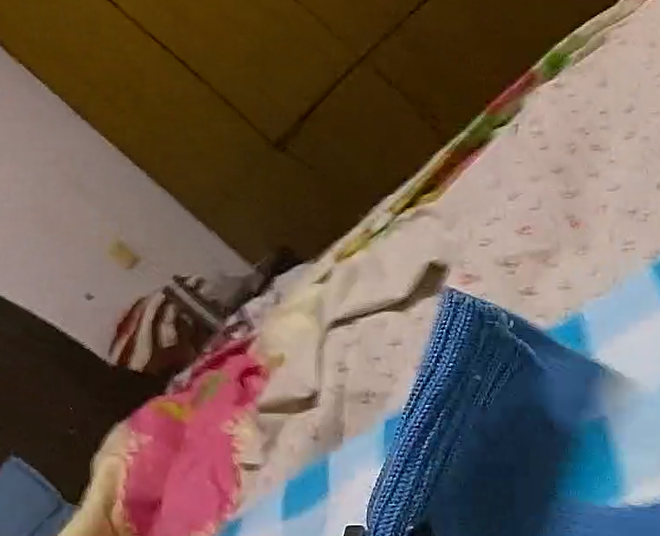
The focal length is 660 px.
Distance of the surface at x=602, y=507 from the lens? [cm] ~26.3 centimeters
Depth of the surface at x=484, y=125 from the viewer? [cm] ~95.5 centimeters
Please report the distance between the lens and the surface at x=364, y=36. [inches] ~76.1 inches
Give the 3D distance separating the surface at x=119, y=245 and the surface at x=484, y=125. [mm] ~1327 millimeters
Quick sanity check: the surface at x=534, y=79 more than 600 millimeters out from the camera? Yes
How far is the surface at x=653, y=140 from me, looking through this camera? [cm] ~52.4 centimeters
